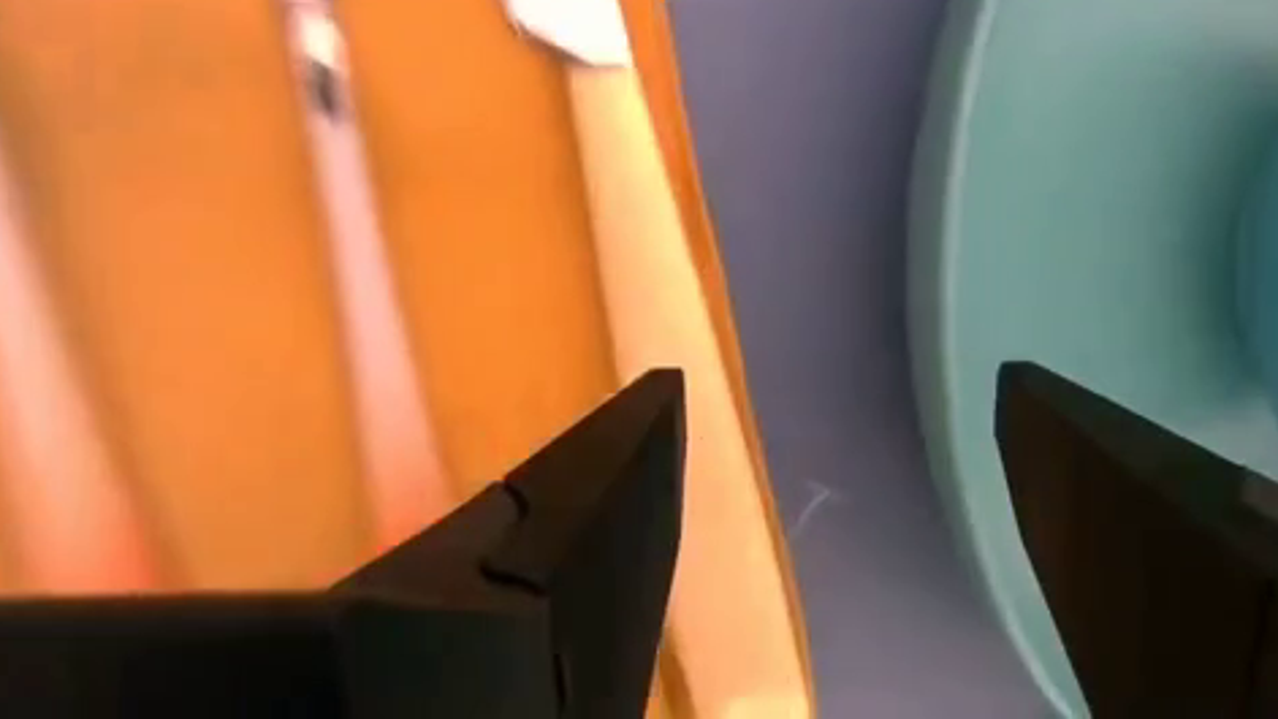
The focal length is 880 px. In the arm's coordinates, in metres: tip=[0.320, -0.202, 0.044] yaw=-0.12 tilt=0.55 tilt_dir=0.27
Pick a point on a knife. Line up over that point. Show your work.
Knife: at (731, 609)
Spot straight below the gripper: (697, 326)
Error right in the picture: about 0.003 m
Error up in the picture: about -0.047 m
Picture right, in the arm's axes = (cos(yaw), sin(yaw)) = (cos(-0.12), sin(-0.12)) = (0.993, -0.120)
Picture up, in the arm's axes = (-sin(yaw), cos(yaw)) = (0.120, 0.993)
Move = error right * picture right + error up * picture up = 0.003 * (0.993, -0.120) + (-0.047) * (0.120, 0.993) = (-0.003, -0.047) m
Goal = tip + move = (0.320, -0.202) + (-0.003, -0.047) = (0.317, -0.249) m
Length of the move = sqrt((-0.003)^2 + (-0.047)^2) = 0.047 m
Lined up already (within 0.02 m)? 0.047 >= 0.02, so no
